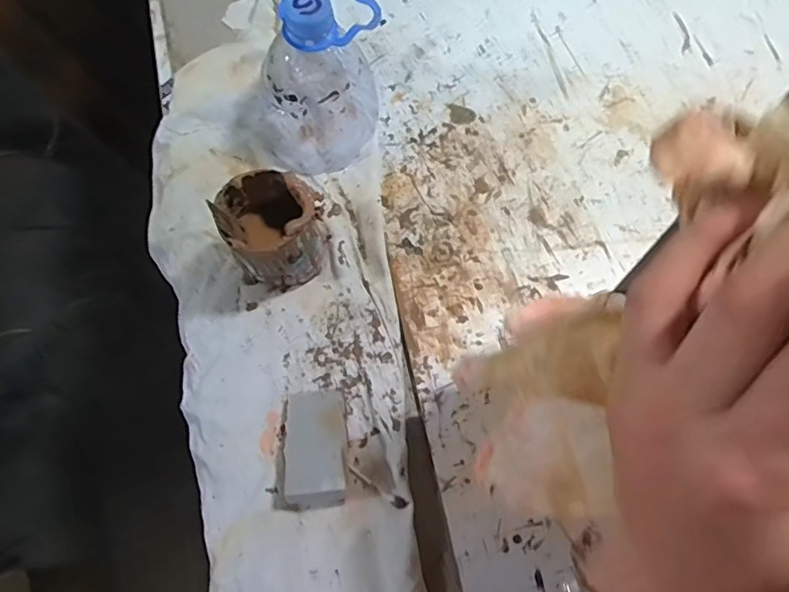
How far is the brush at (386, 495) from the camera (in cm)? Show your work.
Edges: (347, 467), (406, 506)
Actual size parallel to the image plane ≈ 4.7 cm
Size in pixels = sqrt((406 - 347)^2 + (506 - 467)^2) = 71 px
Focal length ≈ 540 px
Distance from the camera = focal length * actual size / size in pixels = 540 * 4.7 / 71 = 35.7 cm
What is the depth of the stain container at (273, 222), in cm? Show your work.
Edges: (250, 171), (296, 287)
Actual size parallel to the image plane ≈ 9.0 cm
Size in pixels = sqrt((296 - 250)^2 + (287 - 171)^2) = 125 px
Distance from the camera = focal length * actual size / size in pixels = 540 * 9.0 / 125 = 38.9 cm
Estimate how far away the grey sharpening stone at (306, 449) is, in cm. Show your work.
Edges: (310, 391), (309, 509)
Actual size parallel to the image plane ≈ 7.8 cm
Size in pixels = sqrt((310 - 309)^2 + (509 - 391)^2) = 118 px
Distance from the camera = focal length * actual size / size in pixels = 540 * 7.8 / 118 = 35.7 cm
